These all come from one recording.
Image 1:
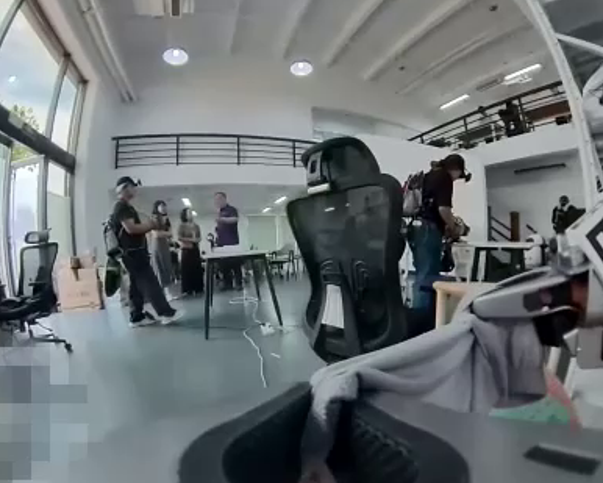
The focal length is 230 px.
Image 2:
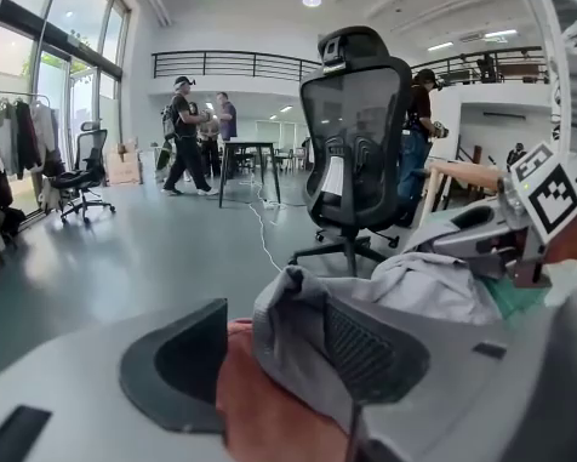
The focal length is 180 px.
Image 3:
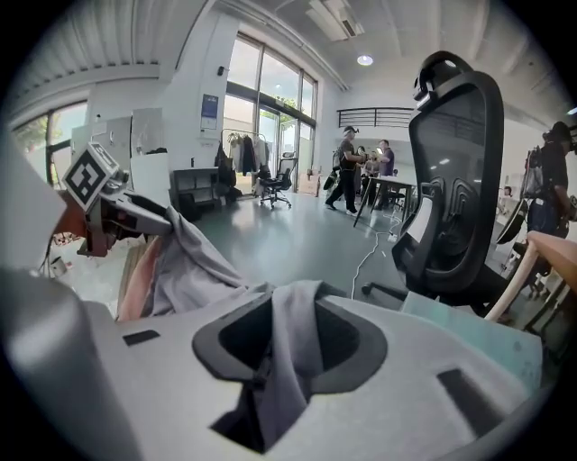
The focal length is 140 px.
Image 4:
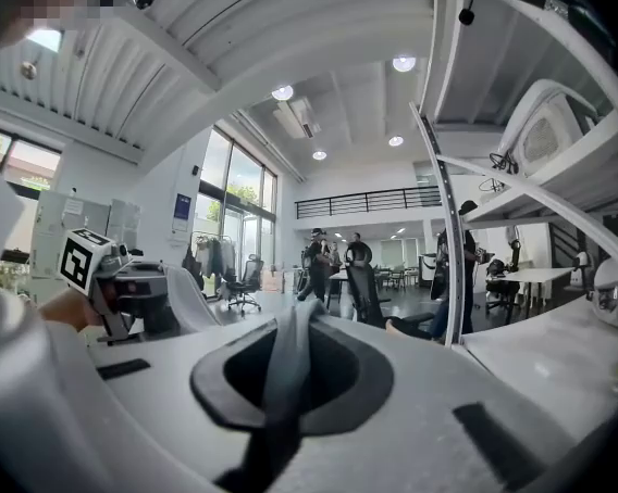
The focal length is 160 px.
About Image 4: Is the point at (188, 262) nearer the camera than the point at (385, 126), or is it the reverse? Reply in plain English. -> The point at (188, 262) is in front.
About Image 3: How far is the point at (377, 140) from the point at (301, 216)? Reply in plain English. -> Approximately 4.67 m.
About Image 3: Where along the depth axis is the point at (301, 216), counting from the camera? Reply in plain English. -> Depth: 2.24 m.
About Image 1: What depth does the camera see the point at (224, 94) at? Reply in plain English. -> That's 5.45 m.
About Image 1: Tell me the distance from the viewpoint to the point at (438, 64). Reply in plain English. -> It's roughly 5.18 m from the lens.
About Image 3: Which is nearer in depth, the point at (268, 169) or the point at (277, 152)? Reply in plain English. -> The point at (268, 169), I think.
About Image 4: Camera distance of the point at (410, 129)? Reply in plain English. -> About 5.12 m.
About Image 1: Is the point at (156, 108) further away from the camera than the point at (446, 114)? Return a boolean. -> False
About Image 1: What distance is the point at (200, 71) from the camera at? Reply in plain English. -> Close to 5.19 m.
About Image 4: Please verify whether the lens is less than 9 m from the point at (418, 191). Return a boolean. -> True
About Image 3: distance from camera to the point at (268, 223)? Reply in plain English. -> Maybe 1.86 m.
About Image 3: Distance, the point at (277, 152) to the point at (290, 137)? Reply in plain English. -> The distance is about 0.79 m.
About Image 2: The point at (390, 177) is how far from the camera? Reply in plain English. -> That's 0.65 m.
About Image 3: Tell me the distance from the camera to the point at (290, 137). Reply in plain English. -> The camera is 3.85 m from the point at (290, 137).
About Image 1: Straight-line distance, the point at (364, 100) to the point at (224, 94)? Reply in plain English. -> Roughly 4.14 m.
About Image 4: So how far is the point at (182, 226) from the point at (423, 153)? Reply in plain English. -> Approximately 8.15 m.
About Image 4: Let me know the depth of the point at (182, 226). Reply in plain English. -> The depth is 2.48 m.
